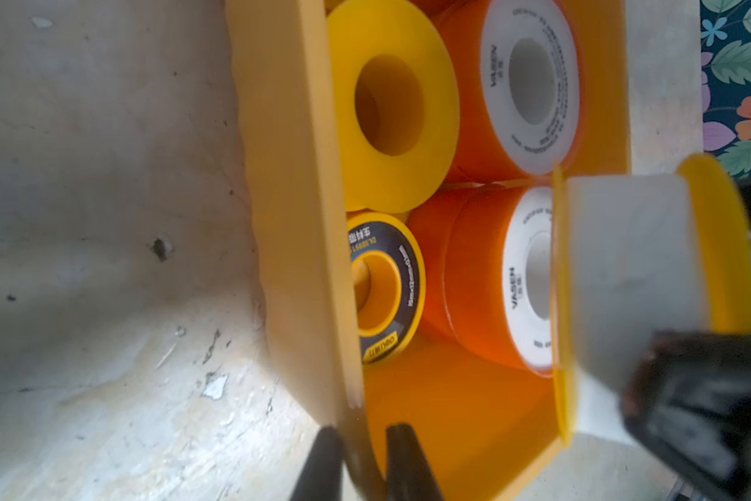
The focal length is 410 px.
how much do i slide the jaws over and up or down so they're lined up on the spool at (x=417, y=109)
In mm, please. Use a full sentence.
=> To center the spool at (x=417, y=109) on the tool axis, the gripper moves 13 millimeters right and 58 millimeters up.
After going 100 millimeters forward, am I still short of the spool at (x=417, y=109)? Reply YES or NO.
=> NO
